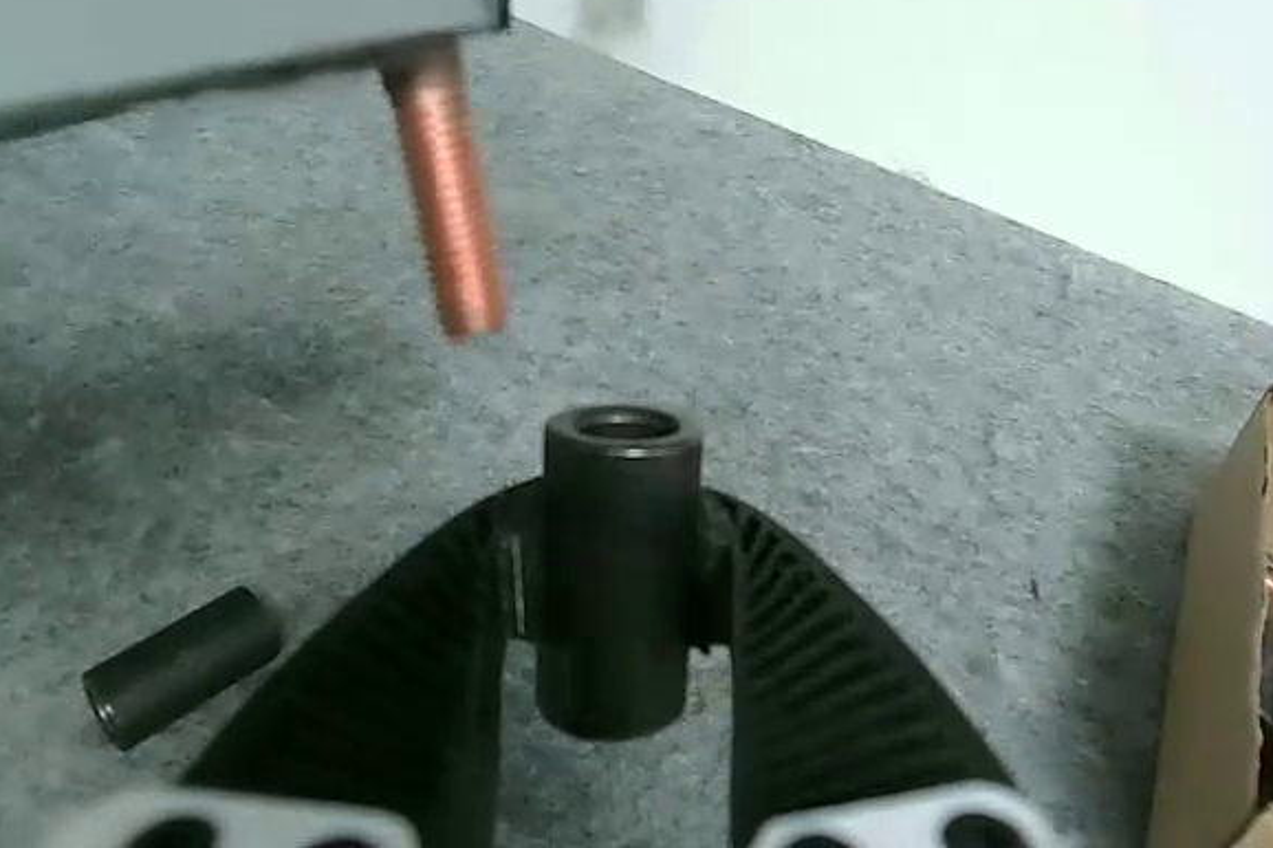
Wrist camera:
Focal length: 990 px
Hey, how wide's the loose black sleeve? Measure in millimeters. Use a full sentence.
To grasp the loose black sleeve, the gripper must open about 17 millimeters.
